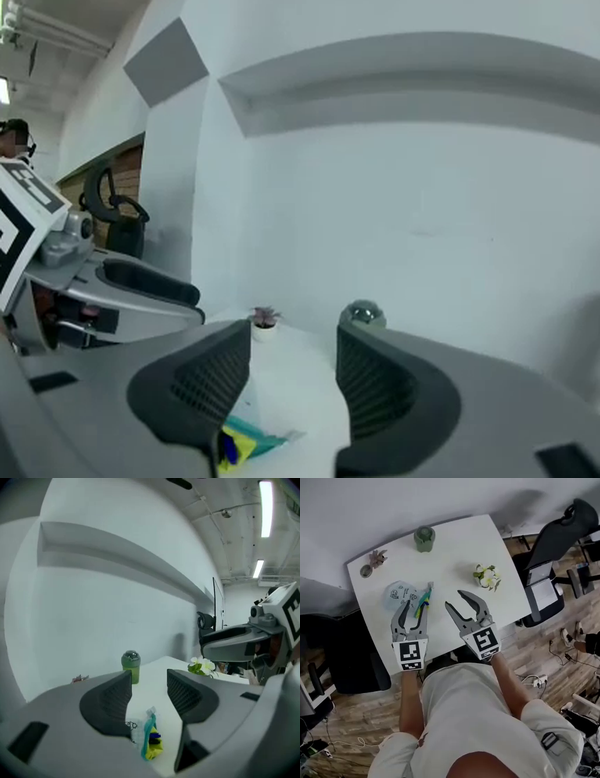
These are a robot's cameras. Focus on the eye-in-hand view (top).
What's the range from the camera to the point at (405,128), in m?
About 0.470 metres

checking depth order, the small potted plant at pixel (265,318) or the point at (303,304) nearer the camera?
The small potted plant at pixel (265,318)

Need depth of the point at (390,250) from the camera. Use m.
About 0.520 metres

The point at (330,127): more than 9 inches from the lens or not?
Yep

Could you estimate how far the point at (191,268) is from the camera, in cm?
About 56.8 centimetres

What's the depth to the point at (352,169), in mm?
About 540 millimetres

